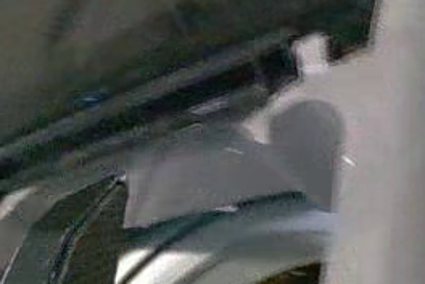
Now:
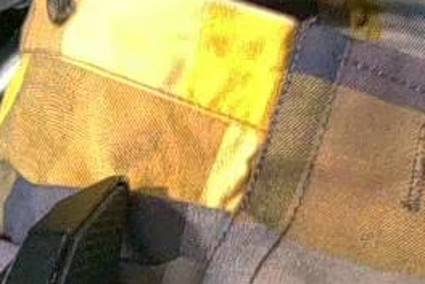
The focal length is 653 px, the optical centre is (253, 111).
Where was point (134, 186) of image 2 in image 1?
out of view
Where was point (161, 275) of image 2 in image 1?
out of view
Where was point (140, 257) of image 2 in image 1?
out of view
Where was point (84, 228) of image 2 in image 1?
on the gripper
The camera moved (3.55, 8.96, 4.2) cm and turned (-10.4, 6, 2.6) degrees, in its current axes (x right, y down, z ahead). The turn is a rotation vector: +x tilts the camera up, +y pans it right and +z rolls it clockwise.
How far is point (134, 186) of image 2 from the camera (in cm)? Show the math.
Same point in image 1: out of view, so can't triangulate
Estimated depth ~ 11.5 cm
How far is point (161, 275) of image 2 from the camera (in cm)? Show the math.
Same point in image 1: out of view, so can't triangulate
Estimated depth ~ 10.2 cm
